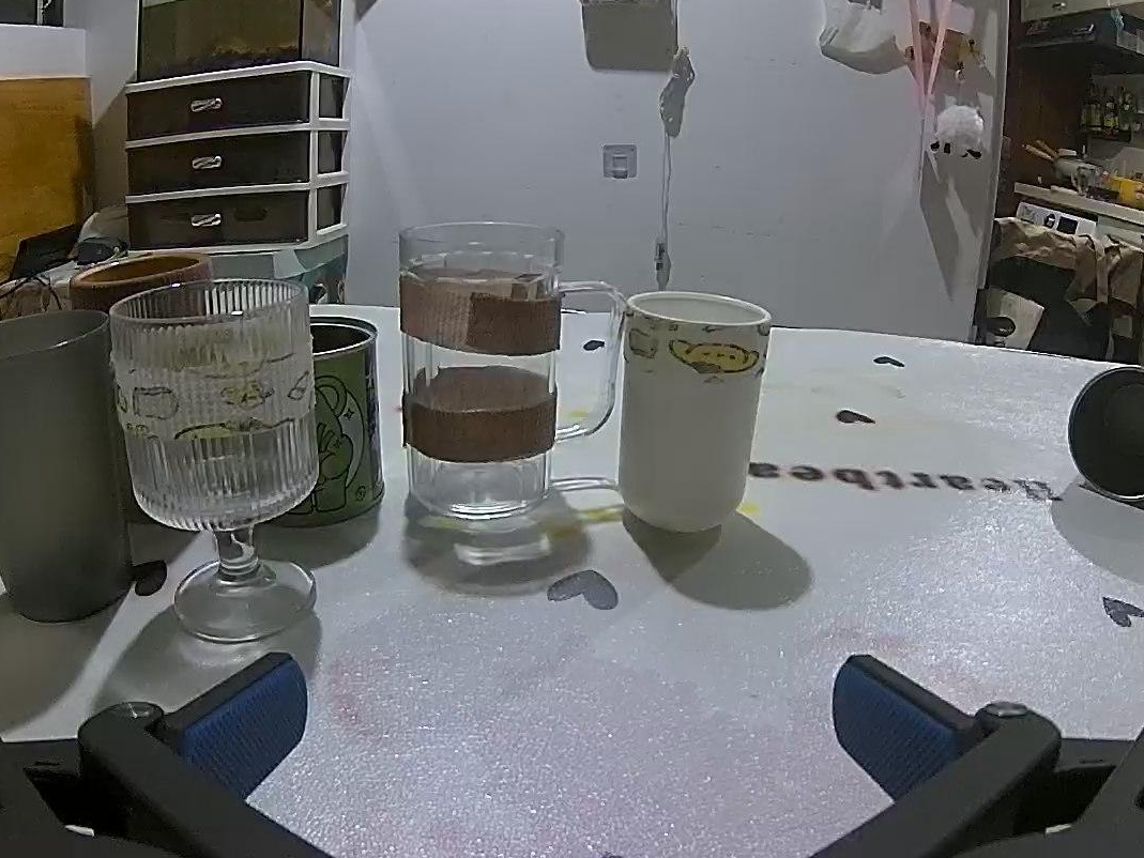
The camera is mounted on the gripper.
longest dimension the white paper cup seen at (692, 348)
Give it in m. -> 0.110 meters
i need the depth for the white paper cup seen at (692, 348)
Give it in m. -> 0.318 meters
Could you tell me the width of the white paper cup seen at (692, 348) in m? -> 0.058 meters
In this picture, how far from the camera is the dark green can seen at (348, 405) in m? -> 0.347 meters
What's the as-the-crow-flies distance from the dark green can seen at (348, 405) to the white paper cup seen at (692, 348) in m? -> 0.153 meters
